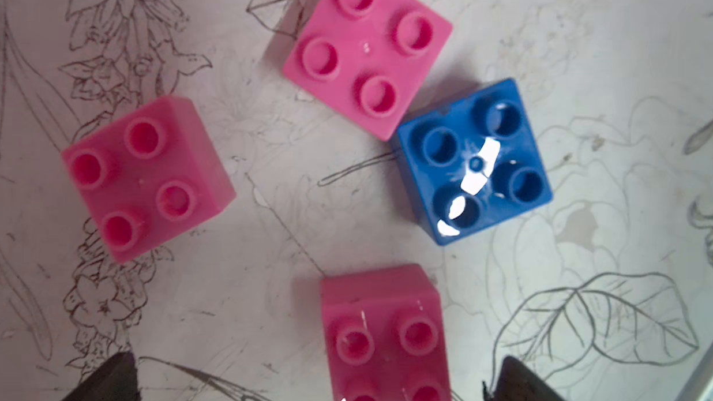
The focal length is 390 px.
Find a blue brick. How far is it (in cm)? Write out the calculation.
Pixel: (468, 152)
Edges: (447, 103), (496, 224)
Span in pixels = sqrt((496 - 447)^2 + (224 - 103)^2) = 131 px
True span: about 3.1 cm
Depth = focal length * true span / span in pixels = 390 * 3.1 / 131 = 9.2 cm
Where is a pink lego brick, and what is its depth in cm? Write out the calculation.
Pixel: (363, 55)
Edges: (312, 15), (422, 82)
Span in pixels = sqrt((422 - 312)^2 + (82 - 15)^2) = 129 px
True span: about 3.1 cm
Depth = focal length * true span / span in pixels = 390 * 3.1 / 129 = 9.4 cm
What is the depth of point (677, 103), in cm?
11.6
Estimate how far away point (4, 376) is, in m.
0.12
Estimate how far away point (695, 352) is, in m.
0.12
